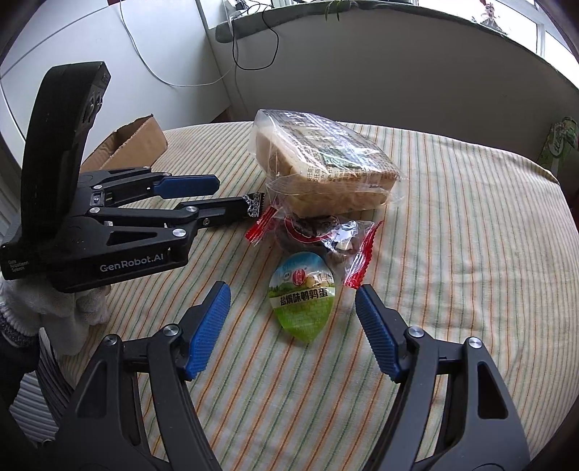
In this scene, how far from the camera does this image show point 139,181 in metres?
0.142

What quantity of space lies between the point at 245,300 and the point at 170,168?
0.227 m

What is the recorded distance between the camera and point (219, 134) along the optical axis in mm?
292

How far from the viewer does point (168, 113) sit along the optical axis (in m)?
0.494

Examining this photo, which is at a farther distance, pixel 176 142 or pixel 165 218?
pixel 176 142

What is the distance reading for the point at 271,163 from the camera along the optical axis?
14.3 centimetres

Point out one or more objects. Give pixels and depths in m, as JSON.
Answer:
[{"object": "brown cardboard box", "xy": [133, 144], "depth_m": 0.244}, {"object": "green teardrop-shaped sealed pouch", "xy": [302, 294], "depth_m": 0.120}]

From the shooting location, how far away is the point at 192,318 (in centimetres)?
8.1

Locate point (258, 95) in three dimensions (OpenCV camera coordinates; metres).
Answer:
(-0.106, -0.438, 0.638)

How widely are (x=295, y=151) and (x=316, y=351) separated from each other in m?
0.122

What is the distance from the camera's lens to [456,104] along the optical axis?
0.410 metres

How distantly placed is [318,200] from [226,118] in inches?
30.62

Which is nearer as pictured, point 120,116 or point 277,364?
point 277,364

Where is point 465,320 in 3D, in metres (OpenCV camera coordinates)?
(0.111, 0.058, 0.100)

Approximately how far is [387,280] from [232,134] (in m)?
0.265

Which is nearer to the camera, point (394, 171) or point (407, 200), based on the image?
point (394, 171)

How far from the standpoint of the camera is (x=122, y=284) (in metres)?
0.164

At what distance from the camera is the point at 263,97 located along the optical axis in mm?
638
